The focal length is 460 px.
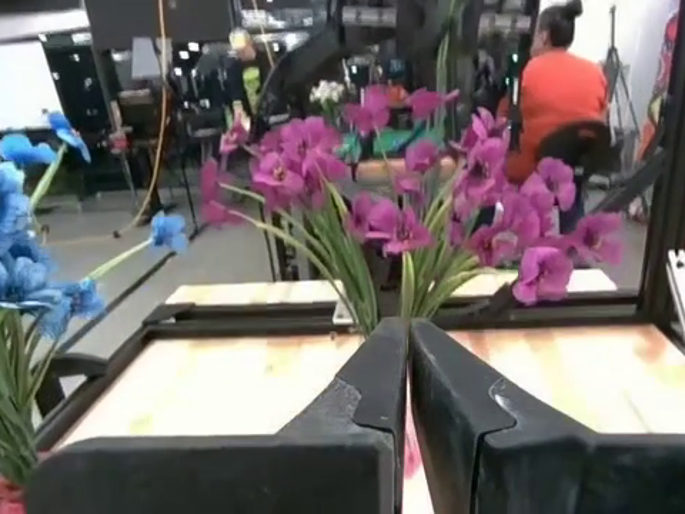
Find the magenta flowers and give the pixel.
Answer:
[397,226]

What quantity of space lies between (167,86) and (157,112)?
0.807ft

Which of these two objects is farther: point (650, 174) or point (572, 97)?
point (572, 97)

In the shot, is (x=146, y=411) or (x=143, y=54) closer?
(x=146, y=411)

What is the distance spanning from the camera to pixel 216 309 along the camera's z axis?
29.52 inches

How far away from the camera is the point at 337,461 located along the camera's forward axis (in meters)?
0.04

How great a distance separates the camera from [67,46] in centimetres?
448.1

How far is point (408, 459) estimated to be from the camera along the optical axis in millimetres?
410

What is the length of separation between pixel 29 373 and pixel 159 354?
16.44 inches

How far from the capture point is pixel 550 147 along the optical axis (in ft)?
6.69

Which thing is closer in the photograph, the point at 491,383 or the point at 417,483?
the point at 491,383

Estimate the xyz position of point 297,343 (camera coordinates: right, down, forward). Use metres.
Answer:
(-0.063, 0.122, 0.657)

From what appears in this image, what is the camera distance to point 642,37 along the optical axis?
3088 mm

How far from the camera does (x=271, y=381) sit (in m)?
0.58

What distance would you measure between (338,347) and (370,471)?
0.61 metres

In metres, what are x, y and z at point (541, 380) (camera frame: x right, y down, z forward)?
(0.232, 0.144, 0.526)

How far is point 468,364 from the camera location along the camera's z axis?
0.08 metres

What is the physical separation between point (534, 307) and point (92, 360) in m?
0.60
